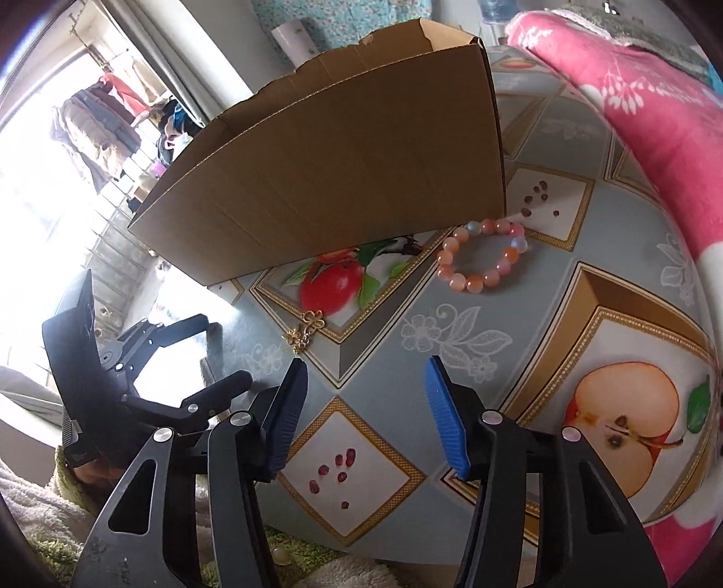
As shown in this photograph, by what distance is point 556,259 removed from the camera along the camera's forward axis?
12.9cm

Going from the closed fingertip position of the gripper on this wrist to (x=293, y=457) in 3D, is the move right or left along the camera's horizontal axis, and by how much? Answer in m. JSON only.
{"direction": "left", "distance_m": 0.045}

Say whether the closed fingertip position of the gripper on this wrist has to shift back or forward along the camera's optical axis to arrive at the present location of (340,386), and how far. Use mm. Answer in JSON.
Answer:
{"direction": "forward", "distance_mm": 21}

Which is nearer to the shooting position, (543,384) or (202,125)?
(543,384)

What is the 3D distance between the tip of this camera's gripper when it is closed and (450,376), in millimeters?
39

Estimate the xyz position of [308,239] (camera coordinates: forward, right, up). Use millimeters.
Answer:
(192, -43, 41)

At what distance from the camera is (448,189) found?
0.471ft

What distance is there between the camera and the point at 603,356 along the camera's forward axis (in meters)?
0.095

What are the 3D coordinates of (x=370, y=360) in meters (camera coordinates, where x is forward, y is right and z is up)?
(0.151, 0.001, -0.035)

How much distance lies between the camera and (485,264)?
0.486 ft

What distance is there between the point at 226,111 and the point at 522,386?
1.390 ft

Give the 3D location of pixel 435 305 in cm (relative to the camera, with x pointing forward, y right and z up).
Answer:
(15.2, 3.7, -0.4)

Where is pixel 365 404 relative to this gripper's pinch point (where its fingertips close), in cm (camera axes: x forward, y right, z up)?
(1.0, -0.3, -2.0)

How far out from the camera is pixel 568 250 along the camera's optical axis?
12.7cm

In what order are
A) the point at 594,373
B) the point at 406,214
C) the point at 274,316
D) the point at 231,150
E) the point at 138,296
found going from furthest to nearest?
the point at 138,296 → the point at 274,316 → the point at 406,214 → the point at 231,150 → the point at 594,373

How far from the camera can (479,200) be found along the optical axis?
0.148 metres

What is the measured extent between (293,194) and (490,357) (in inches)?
5.52

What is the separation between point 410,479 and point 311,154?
0.548ft

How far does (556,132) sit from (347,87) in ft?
0.626

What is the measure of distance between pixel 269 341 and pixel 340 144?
0.140 m

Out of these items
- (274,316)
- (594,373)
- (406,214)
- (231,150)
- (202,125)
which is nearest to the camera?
(594,373)

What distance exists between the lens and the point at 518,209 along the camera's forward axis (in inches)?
6.13

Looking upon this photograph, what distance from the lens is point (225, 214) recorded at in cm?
16.6

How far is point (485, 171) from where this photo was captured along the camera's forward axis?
12.9cm

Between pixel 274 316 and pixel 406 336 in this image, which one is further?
pixel 274 316

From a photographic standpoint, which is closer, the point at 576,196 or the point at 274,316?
the point at 576,196

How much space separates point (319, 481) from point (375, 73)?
0.198m
